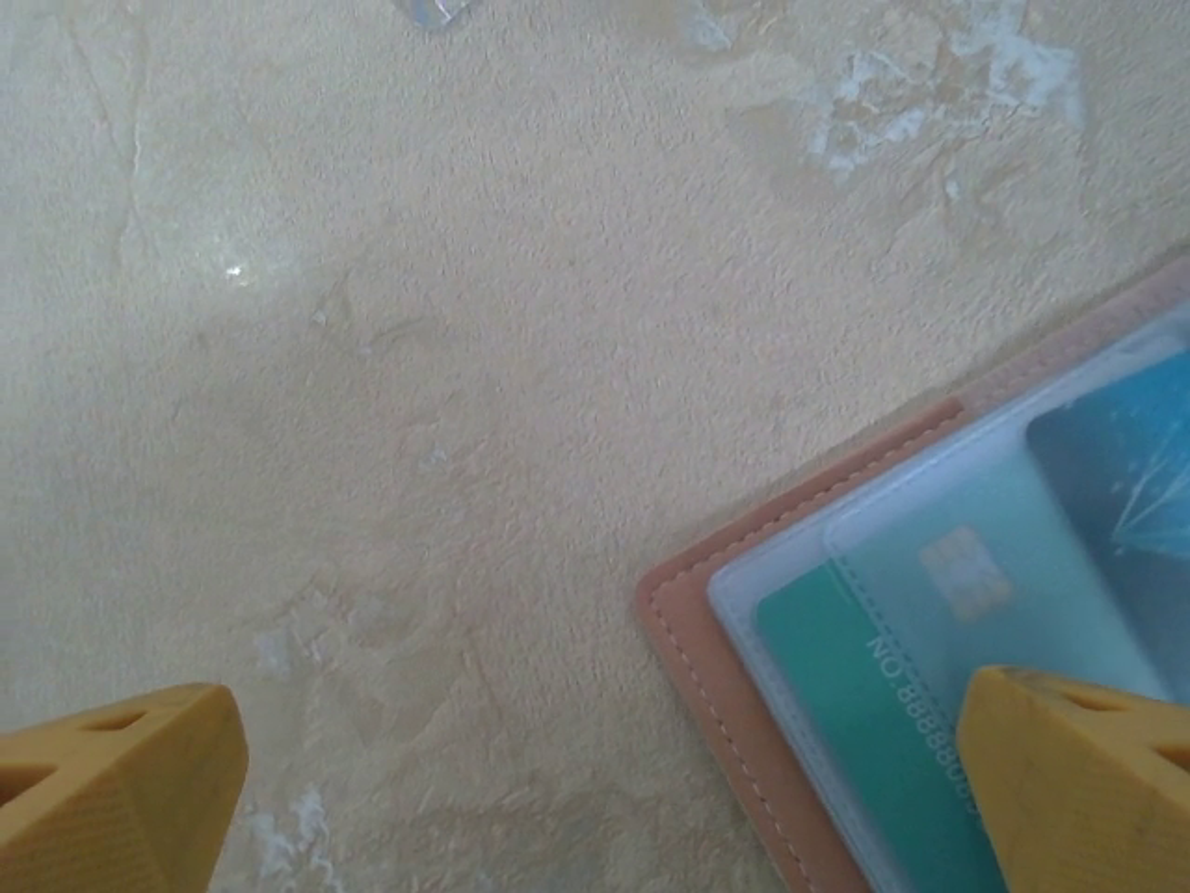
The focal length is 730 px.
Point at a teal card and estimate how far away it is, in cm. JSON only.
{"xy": [889, 748], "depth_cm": 9.6}
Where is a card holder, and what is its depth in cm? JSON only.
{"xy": [811, 572], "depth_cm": 10.2}
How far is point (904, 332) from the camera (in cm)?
11.3
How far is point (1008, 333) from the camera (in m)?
0.110
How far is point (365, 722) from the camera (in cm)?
12.3
